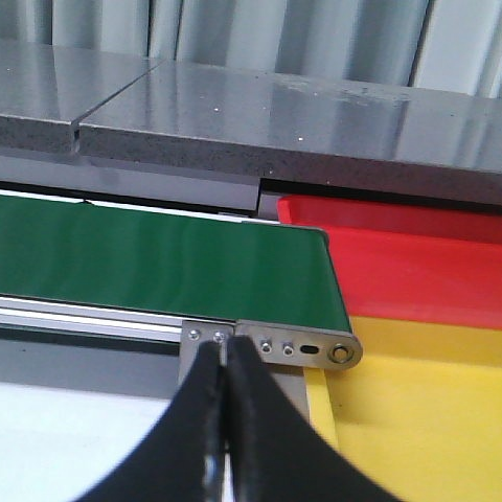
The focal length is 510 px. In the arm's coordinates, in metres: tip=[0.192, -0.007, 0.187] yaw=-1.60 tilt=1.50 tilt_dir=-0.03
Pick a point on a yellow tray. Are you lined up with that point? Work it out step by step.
Yellow tray: at (446, 417)
Where the gripper would land if lowered vertically: below the picture
Offset right in the picture ≈ 0.163 m
Offset up in the picture ≈ 0.183 m
Picture right, in the arm's axes = (cos(yaw), sin(yaw)) = (cos(-1.60), sin(-1.60)) = (-0.029, -1.000)
Picture up, in the arm's axes = (-sin(yaw), cos(yaw)) = (1.000, -0.029)
Move = offset right × picture right + offset up × picture up = 0.163 × (-0.029, -1.000) + 0.183 × (1.000, -0.029) = (0.178, -0.168) m
New position = tip + move = (0.192, -0.007) + (0.178, -0.168) = (0.370, -0.175) m
Length of the move = √(0.178² + (-0.168)²) = 0.245 m
Lined up (within 0.02 m)? 0.245 ≥ 0.02, so no
